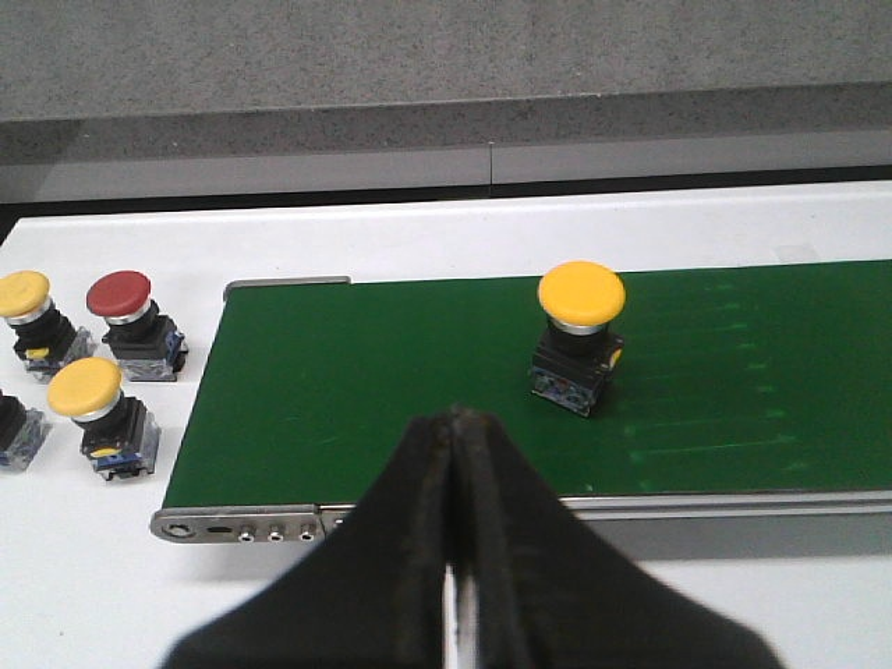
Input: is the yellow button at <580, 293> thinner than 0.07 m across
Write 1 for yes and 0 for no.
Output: 1
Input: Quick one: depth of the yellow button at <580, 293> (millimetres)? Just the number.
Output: 322
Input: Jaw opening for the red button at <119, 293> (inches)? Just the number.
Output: 1.4
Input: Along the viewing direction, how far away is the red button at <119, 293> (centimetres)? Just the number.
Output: 42.1
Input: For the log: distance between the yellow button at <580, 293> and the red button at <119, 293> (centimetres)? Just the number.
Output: 28.0
